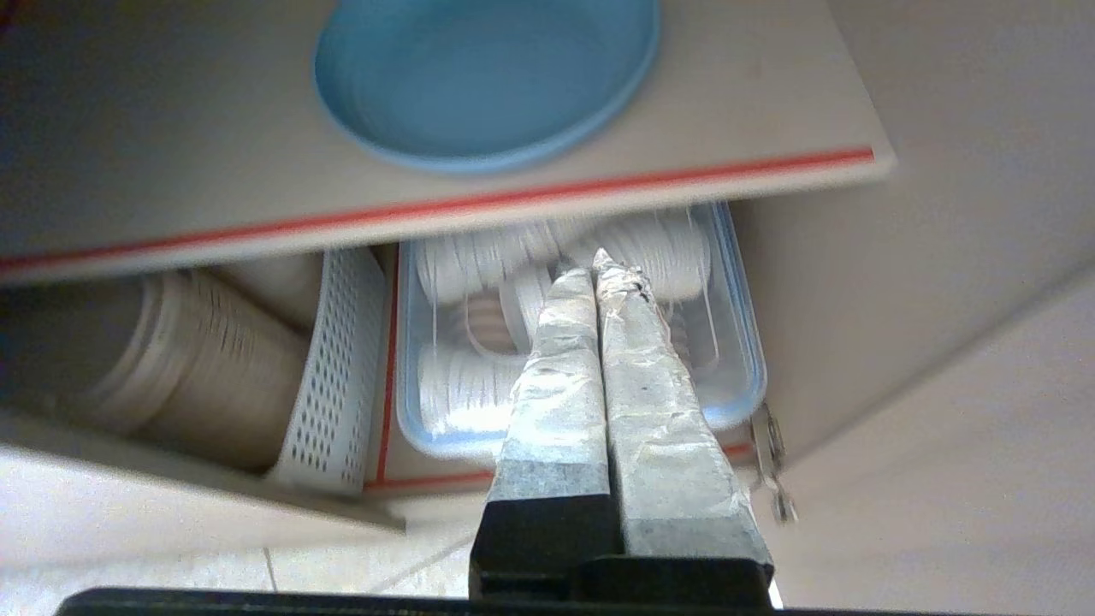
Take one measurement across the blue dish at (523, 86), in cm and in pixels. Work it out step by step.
Actual size: about 18.3 cm
Edges: (316, 86), (638, 86)
Apparent size = 638 - 316 = 322 px
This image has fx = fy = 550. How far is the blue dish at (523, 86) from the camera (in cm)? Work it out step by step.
Depth = focal length * actual size / apparent size = 550 * 18.3 / 322 = 31.3 cm
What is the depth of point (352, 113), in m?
0.317
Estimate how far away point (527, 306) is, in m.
0.485
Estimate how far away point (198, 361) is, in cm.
41.9
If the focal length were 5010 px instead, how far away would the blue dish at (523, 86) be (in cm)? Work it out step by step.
Depth = focal length * actual size / apparent size = 5010 * 18.3 / 322 = 284.7 cm
